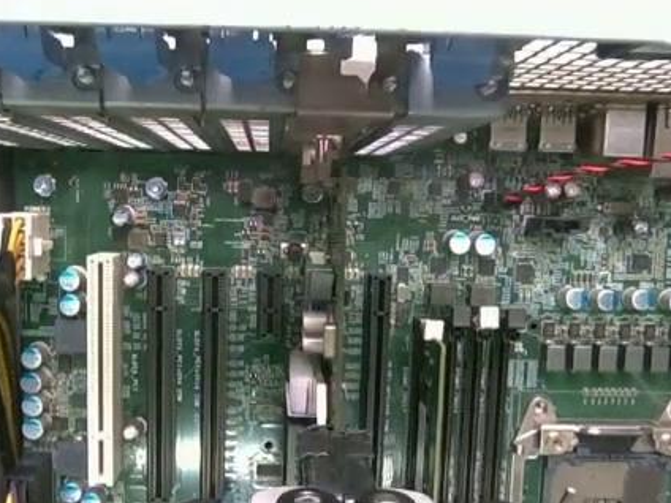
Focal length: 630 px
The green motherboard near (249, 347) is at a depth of 237 millimetres.
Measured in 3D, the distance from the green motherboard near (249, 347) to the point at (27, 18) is 170 millimetres.
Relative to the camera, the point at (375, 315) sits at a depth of 236 millimetres.
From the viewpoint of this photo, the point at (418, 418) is 243 millimetres away.
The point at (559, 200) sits 241 millimetres from the camera.
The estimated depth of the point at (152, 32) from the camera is 110 millimetres.
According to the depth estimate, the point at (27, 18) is 81 millimetres from the camera.
